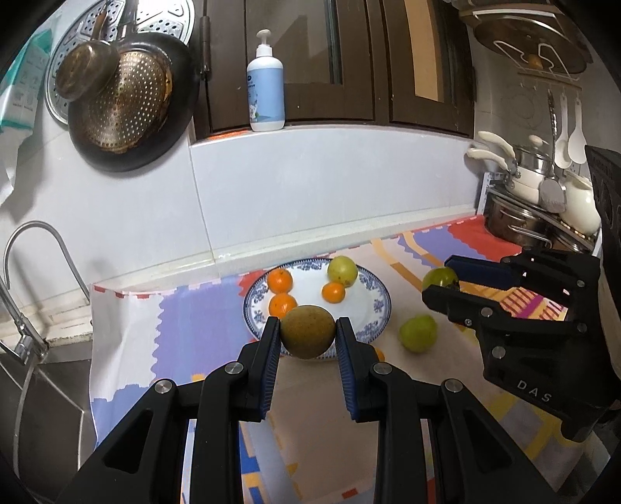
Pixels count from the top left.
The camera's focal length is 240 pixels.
### Please tell me the depth of pixel (x=345, y=357) as seen from the camera. No need to be exact.
The camera sees pixel (x=345, y=357) at a depth of 4 in.

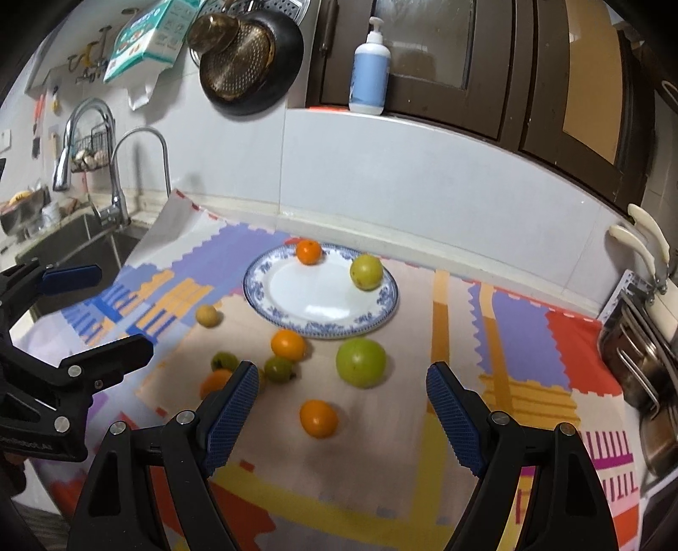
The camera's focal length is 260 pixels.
### Please tell me the depth of pixel (x=380, y=353) as seen from the camera. No need to be exact.
The camera sees pixel (x=380, y=353) at a depth of 9 in.

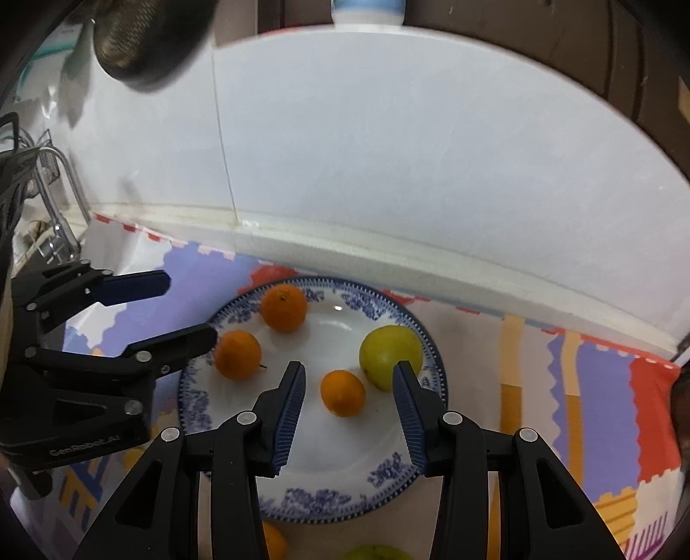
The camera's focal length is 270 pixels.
### Please tell me the depth of pixel (x=191, y=290) as seen from the camera. No need to be exact.
The camera sees pixel (x=191, y=290) at a depth of 10 in.

